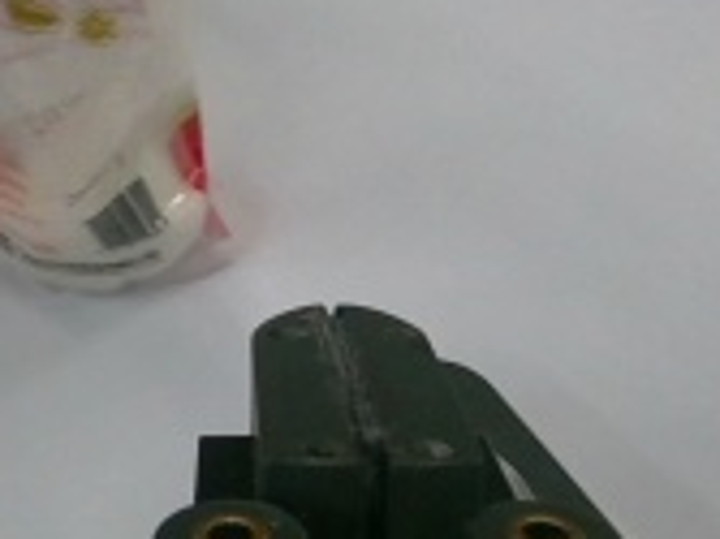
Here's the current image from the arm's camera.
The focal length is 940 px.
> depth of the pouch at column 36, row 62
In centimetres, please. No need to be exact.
26 centimetres.
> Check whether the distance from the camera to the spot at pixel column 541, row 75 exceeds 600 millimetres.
Nope.
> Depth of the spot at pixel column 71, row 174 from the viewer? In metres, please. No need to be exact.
0.28 metres.
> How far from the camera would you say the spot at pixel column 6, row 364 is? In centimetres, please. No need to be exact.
33 centimetres.
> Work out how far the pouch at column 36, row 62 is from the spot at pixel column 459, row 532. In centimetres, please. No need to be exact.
23 centimetres.
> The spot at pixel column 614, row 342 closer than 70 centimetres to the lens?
Yep.
